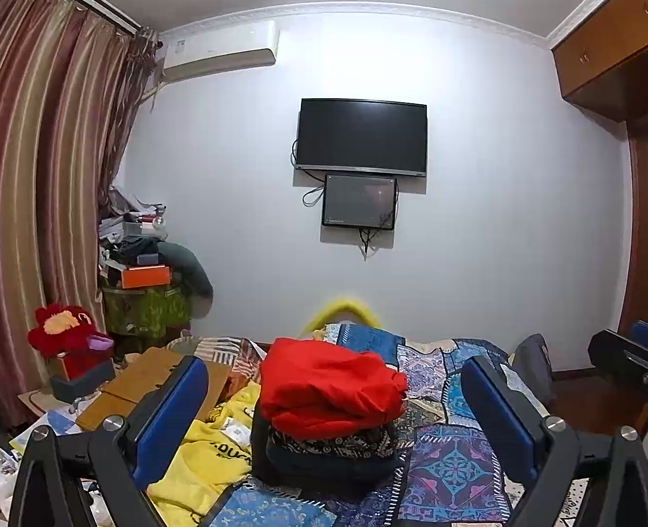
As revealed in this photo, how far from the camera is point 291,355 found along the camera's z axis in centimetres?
49.0

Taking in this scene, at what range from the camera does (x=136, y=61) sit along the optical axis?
54.90 inches

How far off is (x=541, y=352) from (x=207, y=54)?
8.875 feet

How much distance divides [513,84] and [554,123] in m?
0.372

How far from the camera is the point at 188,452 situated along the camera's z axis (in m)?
0.441

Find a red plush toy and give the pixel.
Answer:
(63, 332)

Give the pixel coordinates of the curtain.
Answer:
[11,225]

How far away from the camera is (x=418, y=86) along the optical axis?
57.97 inches

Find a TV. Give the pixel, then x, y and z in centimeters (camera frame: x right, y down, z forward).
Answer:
[361,135], at (19.2, -67.2, 148.8)

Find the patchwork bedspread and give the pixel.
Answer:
(453, 469)

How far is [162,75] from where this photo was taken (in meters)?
1.596

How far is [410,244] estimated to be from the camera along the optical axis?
159.7 cm

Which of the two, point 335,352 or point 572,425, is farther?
point 572,425

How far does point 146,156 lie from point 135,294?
978mm

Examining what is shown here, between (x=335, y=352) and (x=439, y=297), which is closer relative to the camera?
(x=335, y=352)

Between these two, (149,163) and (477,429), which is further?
(149,163)

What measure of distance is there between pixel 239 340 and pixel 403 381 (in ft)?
2.706

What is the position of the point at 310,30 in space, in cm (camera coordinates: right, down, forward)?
(-9.9, -146.3, 148.7)

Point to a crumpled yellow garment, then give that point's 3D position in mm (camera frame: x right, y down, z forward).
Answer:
(205, 459), at (-215, 344, 427)

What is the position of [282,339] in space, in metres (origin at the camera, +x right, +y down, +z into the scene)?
(-0.079, 0.142, 0.556)

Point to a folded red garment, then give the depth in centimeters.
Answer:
(331, 392), 39.2 centimeters

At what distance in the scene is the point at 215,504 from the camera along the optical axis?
342 mm

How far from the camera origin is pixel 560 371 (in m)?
1.558
